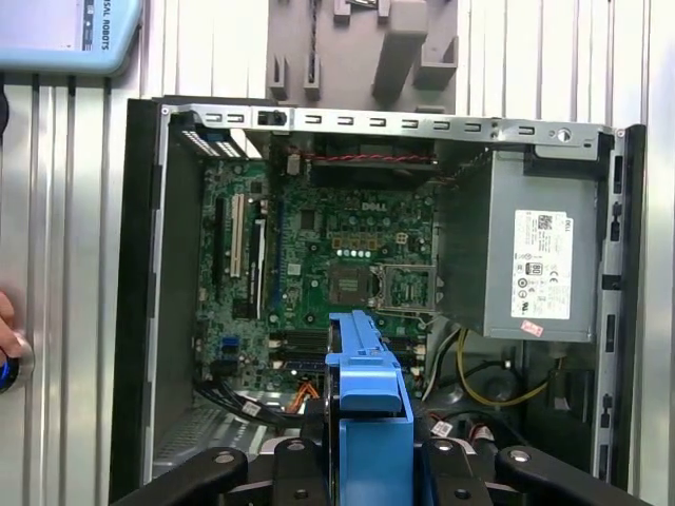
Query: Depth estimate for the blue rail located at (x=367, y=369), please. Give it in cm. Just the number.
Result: 13.4
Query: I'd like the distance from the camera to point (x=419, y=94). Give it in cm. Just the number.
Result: 45.5
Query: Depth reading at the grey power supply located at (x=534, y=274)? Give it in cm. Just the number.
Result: 30.0
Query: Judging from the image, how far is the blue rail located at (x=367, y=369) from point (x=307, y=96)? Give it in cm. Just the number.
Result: 37.8
